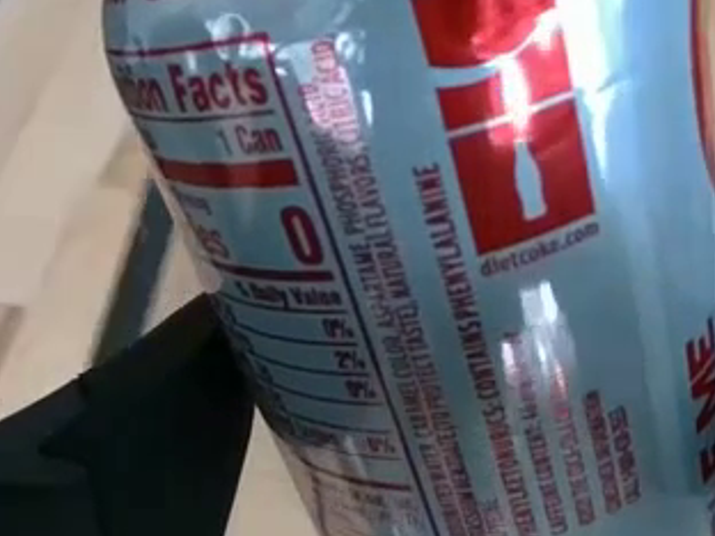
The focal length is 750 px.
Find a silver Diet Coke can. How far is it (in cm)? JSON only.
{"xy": [445, 211], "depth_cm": 6.5}
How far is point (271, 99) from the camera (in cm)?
6.3
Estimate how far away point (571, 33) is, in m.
0.064
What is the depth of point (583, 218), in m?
0.068
